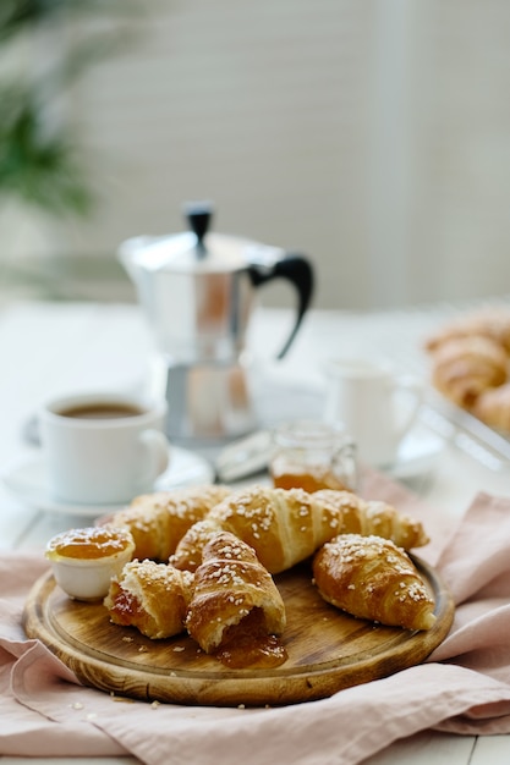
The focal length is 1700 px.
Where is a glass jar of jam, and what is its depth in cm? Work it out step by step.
Location: (312, 457)
Edge pixels: (273, 449), (356, 466)
Apparent size = √((356 − 273)² + (466 − 449)²) = 85 px
True size ≈ 6.3 cm
Distance from the camera = focal length × true size ÷ apparent size = 1700 × 6.3 ÷ 85 = 126.0 cm
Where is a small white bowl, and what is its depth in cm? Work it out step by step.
Location: (89, 560)
Edge pixels: (54, 576), (132, 538)
Apparent size = √((132 − 54)² + (576 − 538)²) = 87 px
True size ≈ 5.5 cm
Distance from the camera = focal length × true size ÷ apparent size = 1700 × 5.5 ÷ 87 = 107.5 cm
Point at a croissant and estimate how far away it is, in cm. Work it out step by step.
Location: (288, 524)
Edge pixels: (185, 534), (417, 524)
Apparent size = √((417 − 185)² + (534 − 524)²) = 232 px
True size ≈ 15.2 cm
Distance from the camera = focal length × true size ÷ apparent size = 1700 × 15.2 ÷ 232 = 111.4 cm
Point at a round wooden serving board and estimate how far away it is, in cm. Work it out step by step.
Location: (212, 682)
Edge pixels: (28, 634), (443, 638)
Apparent size = √((443 − 28)² + (638 − 634)²) = 415 px
True size ≈ 25.0 cm
Distance from the camera = focal length × true size ÷ apparent size = 1700 × 25.0 ÷ 415 = 102.4 cm
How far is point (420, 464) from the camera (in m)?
1.42
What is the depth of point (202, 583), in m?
1.02
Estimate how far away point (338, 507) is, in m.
1.13
